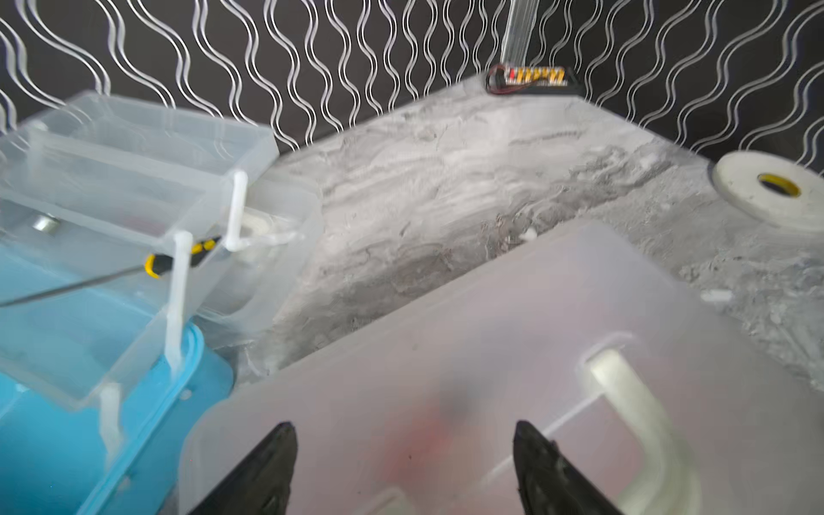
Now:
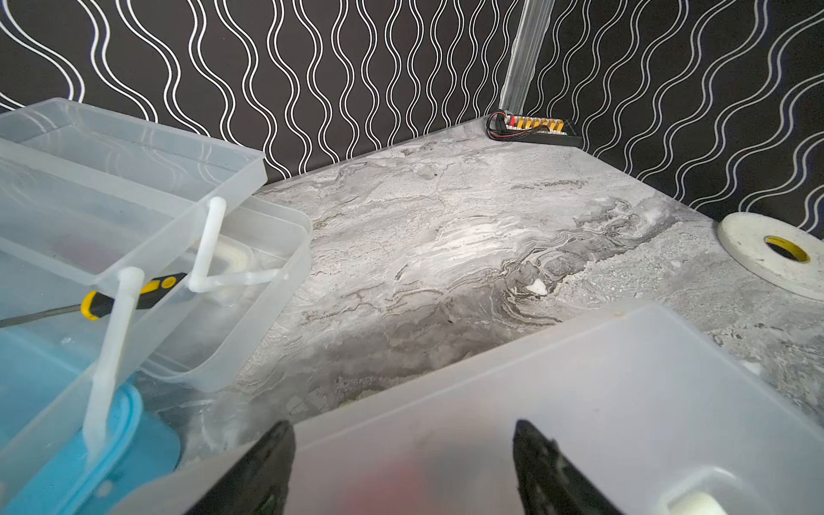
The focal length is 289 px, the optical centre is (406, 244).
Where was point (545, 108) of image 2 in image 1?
[547, 57]
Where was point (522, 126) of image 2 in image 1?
[521, 79]
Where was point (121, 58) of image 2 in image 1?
[135, 48]
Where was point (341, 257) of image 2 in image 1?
[350, 219]
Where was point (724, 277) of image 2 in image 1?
[711, 215]
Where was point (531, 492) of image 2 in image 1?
on the gripper
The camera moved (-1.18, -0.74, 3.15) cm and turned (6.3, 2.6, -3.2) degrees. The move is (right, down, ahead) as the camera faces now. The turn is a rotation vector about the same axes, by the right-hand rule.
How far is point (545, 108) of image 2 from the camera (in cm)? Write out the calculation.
In image 1: (547, 57)
Lens distortion: small, but non-square pixels can throw off triangulation
Estimated depth ≈ 58.3 cm
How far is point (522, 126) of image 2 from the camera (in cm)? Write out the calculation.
In image 1: (521, 79)
Lens distortion: small, but non-square pixels can throw off triangulation
Estimated depth ≈ 49.9 cm
